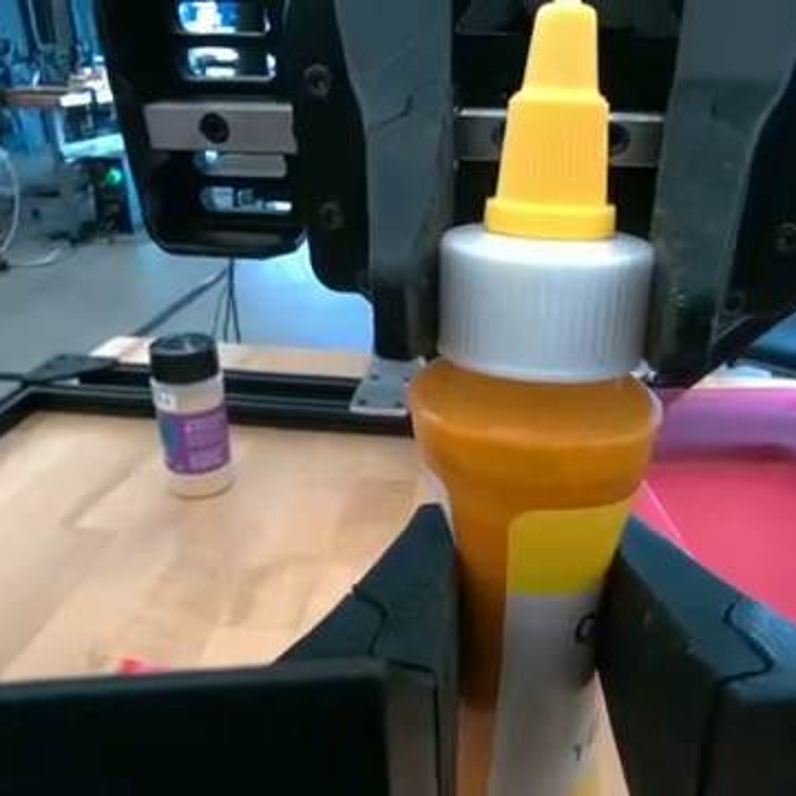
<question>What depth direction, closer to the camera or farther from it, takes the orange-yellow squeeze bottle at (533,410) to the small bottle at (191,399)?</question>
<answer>farther</answer>
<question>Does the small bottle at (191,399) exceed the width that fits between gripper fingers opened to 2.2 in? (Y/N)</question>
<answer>N</answer>
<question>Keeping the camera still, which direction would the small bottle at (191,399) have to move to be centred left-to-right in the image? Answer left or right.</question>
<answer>right</answer>
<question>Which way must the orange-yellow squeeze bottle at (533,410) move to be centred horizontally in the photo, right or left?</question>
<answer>left</answer>
